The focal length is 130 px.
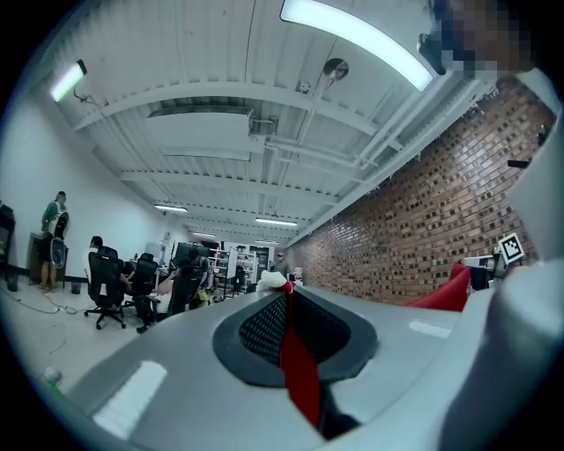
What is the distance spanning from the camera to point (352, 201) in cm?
236.3

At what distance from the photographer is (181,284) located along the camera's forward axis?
4.118 ft

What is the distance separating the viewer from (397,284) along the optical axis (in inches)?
48.27

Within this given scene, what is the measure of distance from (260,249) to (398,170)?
4.31 m

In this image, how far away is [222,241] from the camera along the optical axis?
14.384ft

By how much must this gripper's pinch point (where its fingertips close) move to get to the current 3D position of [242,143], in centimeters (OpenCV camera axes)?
(-51.3, -100.2, 127.6)

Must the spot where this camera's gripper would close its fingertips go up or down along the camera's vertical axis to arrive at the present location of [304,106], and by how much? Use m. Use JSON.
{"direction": "up", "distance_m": 1.222}

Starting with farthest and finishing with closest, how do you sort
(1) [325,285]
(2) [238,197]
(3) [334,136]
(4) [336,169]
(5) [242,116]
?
(2) [238,197] > (1) [325,285] > (4) [336,169] > (3) [334,136] > (5) [242,116]

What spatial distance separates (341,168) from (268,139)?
1316 mm

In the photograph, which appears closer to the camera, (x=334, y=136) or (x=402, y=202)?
(x=402, y=202)

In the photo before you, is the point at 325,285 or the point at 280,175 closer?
the point at 280,175

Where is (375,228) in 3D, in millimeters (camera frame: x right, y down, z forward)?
(1310, 70, 1732)

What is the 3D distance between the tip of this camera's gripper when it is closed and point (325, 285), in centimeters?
317.5

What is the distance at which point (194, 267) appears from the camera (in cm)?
144.2

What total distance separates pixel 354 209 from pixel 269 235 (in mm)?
3125

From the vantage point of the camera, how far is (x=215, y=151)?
1517 mm

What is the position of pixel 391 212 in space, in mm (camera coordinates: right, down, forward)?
(1384, -145, 1477)

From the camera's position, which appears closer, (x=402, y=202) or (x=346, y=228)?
(x=402, y=202)

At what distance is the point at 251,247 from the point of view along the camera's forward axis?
4.57 metres

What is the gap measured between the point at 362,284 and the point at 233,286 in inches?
159.79

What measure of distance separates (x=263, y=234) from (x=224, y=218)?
4.748 feet

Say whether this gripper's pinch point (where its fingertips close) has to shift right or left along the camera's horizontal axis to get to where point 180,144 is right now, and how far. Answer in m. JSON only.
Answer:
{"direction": "left", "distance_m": 1.394}

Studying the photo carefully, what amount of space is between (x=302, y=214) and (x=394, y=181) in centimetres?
274.8

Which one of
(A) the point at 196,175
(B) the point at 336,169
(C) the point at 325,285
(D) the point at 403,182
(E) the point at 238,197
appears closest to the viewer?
(D) the point at 403,182

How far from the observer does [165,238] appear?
365.4 centimetres

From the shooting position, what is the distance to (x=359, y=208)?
2129 millimetres

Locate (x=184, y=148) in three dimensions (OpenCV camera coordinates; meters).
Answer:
(-1.396, -1.043, 1.435)
